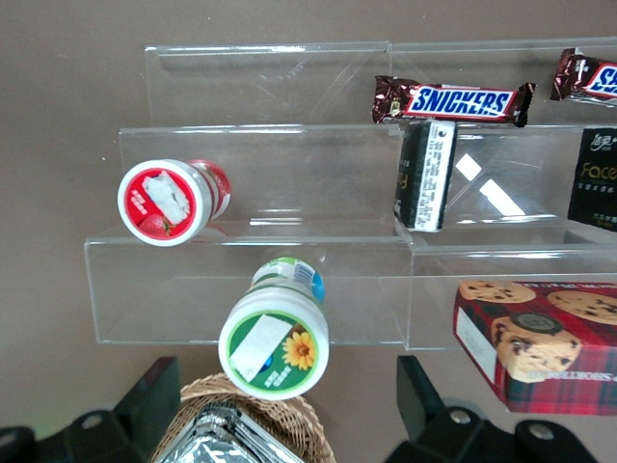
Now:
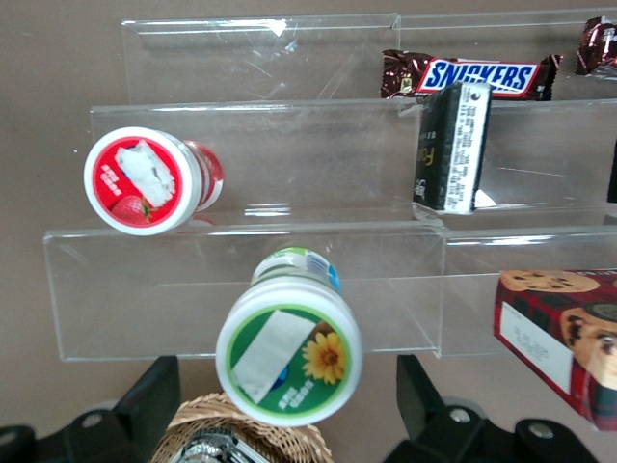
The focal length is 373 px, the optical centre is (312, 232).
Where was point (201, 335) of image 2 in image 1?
[210, 325]
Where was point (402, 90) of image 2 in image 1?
[391, 112]
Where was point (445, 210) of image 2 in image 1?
[415, 228]
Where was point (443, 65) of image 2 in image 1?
[428, 91]
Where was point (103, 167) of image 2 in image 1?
[133, 191]
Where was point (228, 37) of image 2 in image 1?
[238, 61]
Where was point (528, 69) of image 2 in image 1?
[505, 96]
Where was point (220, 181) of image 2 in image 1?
[228, 194]
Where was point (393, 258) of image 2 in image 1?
[370, 267]
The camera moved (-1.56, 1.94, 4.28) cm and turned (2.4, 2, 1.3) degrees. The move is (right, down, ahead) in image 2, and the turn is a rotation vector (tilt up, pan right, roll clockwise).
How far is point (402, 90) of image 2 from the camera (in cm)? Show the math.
Same point in image 1: (391, 112)
Lens distortion: small
Without the rotation = (391, 112) rotated by (-2.4, -2, -1.3) degrees = (374, 128)
Parallax in y = 128 - 90 = 38 px
Pixels from centre = 128 - 232 = -104 px
Depth = (focal length · move down - pixels from centre · move ahead) / parallax = (373 · 1.94 - (-104) · 4.28) / 38 = (723.62 - (-445.12)) / 38 = 1168.74 / 38 = 30.8 cm
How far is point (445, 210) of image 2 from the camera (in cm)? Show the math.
Same point in image 1: (415, 228)
Lens distortion: small
Without the rotation = (415, 228) rotated by (-2.4, -2, -1.3) degrees = (401, 241)
Parallax in x = 401 - 445 = -44 px
Pixels from centre = 401 - 312 = 89 px
Depth = (focal length · move right - pixels from centre · move ahead) / parallax = (373 · (-1.56) - 89 · 4.28) / (-44) = (-581.88 - 380.92) / (-44) = -962.8 / (-44) = 21.9 cm
